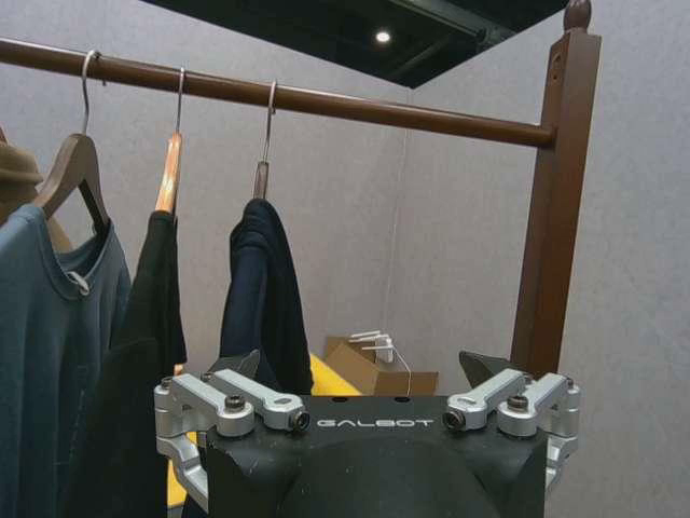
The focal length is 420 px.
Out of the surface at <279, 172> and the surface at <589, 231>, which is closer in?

surface at <589, 231>

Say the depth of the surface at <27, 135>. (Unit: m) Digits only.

1.21

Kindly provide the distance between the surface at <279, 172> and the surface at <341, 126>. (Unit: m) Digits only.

0.29

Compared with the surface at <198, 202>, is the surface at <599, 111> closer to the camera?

yes

